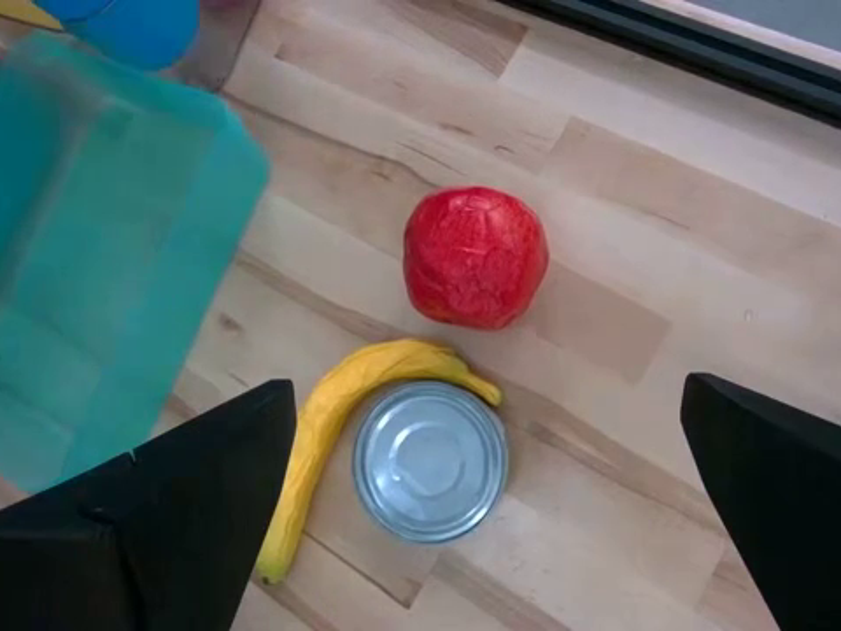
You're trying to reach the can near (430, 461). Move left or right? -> left
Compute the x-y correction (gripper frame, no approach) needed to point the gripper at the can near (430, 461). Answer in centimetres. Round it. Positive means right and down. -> [-2, 13]
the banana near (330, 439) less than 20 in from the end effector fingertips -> yes
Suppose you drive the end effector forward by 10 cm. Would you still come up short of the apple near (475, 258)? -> yes
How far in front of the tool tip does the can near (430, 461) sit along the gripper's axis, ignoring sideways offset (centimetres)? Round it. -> 17
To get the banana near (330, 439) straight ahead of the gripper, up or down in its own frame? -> down
